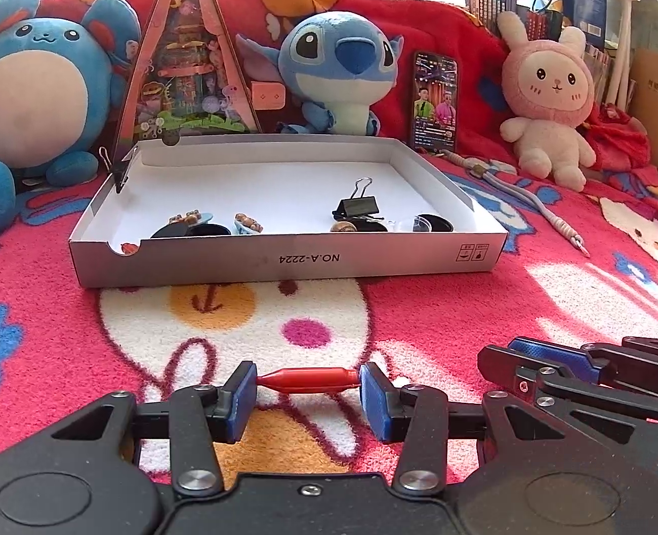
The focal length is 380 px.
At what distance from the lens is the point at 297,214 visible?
31.2 cm

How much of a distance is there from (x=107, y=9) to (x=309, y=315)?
1.294 feet

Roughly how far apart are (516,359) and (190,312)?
17.4 cm

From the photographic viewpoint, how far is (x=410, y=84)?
20.29 inches

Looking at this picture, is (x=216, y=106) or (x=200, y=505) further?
(x=216, y=106)

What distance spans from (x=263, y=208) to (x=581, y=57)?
665 mm

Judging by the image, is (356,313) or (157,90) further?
(157,90)

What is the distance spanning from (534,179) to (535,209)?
12.7 cm

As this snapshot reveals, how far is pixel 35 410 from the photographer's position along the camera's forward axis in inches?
5.10

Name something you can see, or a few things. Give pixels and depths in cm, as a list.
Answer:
- phone (435, 102): 52.2 cm
- black binder clip (359, 205): 30.1 cm
- shallow white cardboard box (288, 261): 22.6 cm
- triangular diorama (187, 61): 35.0 cm

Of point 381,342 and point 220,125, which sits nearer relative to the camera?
point 381,342

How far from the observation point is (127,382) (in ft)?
0.513

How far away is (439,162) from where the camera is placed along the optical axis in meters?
0.499

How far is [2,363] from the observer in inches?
5.68

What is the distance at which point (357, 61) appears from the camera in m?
0.375

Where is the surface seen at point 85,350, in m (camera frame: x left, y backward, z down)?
(0.129, -0.167, 0.043)

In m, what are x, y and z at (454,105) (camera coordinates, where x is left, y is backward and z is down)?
(-0.197, -0.528, -0.252)

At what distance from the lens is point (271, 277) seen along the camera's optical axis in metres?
0.231
